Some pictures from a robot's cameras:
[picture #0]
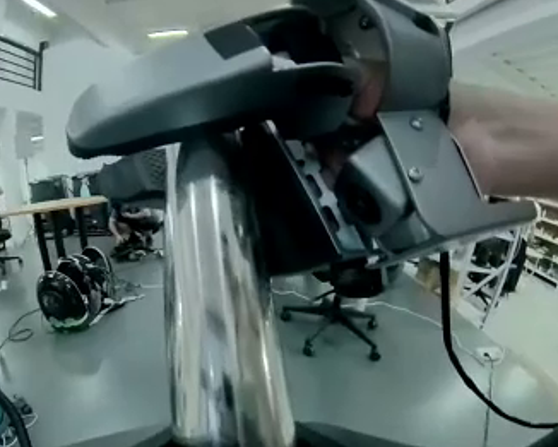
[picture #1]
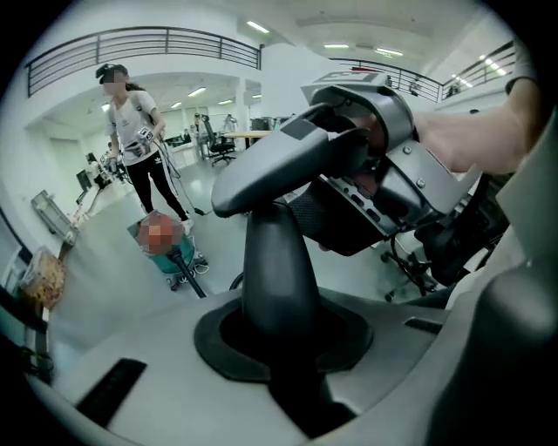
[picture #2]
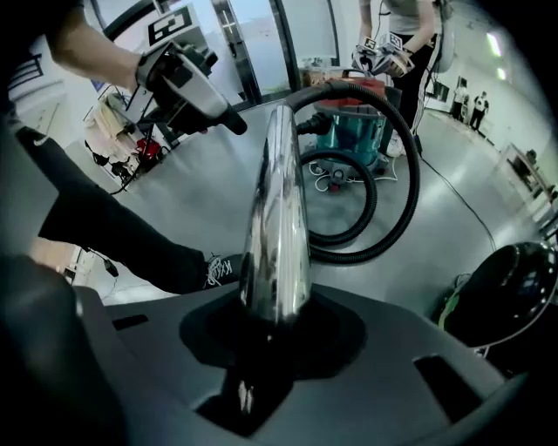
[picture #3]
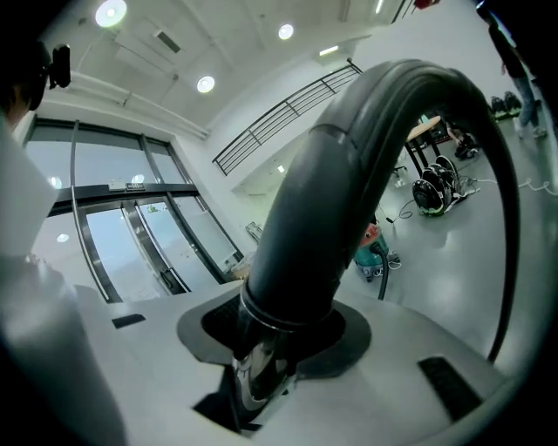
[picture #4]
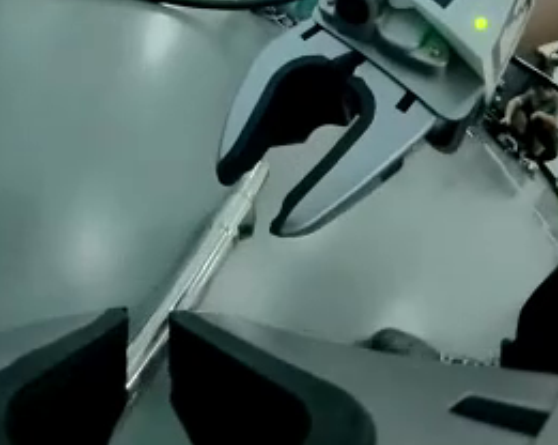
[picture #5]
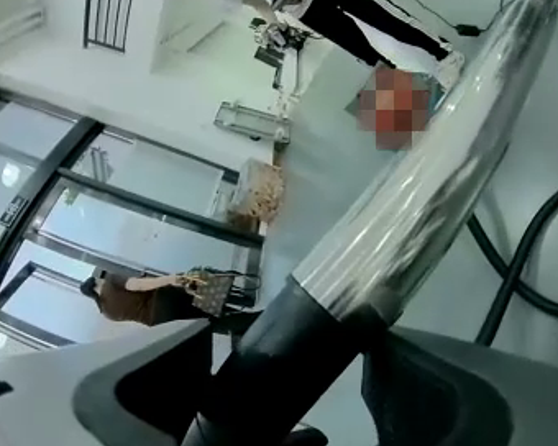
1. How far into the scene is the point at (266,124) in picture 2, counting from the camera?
1290 millimeters
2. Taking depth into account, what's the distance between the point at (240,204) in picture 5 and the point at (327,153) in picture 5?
1206 millimeters
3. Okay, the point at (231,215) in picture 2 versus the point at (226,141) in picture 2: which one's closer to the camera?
the point at (231,215) in picture 2
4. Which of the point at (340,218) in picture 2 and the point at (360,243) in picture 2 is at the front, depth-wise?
the point at (360,243) in picture 2
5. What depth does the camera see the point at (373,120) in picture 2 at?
328 millimeters
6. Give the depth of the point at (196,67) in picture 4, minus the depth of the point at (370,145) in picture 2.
197 millimeters
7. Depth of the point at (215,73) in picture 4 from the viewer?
649 millimeters
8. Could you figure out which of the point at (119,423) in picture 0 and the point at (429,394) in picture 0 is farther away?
the point at (429,394) in picture 0
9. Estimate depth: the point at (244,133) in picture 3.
3907 millimeters
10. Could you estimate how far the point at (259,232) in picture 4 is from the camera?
436 millimeters
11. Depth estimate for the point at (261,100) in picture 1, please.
3564 millimeters
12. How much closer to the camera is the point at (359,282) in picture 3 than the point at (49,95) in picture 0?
2757 millimeters
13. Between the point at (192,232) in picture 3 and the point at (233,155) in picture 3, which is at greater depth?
the point at (233,155) in picture 3
